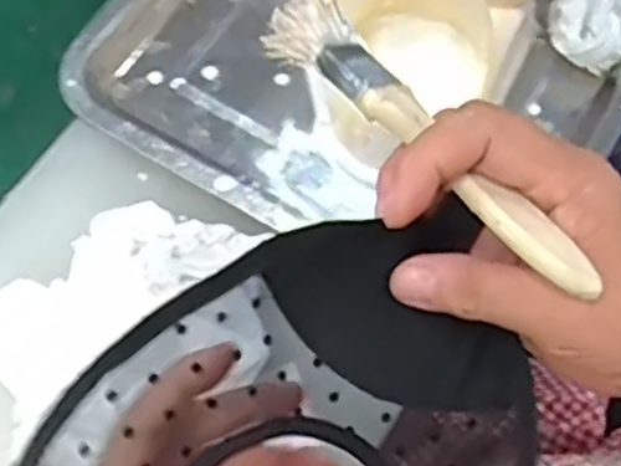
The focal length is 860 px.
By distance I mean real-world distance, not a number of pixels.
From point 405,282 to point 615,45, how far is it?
286mm

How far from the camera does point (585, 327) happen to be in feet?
0.885

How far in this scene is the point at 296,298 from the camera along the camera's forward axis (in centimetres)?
28.4

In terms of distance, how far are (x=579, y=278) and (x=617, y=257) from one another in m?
0.019

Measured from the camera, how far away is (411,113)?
0.297m

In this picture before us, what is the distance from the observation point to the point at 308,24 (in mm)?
314

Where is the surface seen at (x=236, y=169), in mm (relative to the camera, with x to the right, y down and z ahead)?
(-41, -35, 500)

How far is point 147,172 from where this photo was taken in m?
0.498

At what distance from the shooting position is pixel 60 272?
470 mm

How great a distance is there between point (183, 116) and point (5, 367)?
172 mm

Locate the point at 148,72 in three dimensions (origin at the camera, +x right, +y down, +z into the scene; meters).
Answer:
(-0.095, -0.094, 0.527)

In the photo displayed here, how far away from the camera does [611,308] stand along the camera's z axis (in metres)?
0.268

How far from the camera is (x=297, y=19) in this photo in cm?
31.4

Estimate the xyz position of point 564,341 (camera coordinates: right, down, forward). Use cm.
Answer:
(8.4, 3.6, 27.5)

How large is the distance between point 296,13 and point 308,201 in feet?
0.595

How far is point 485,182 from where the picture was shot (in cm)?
27.8
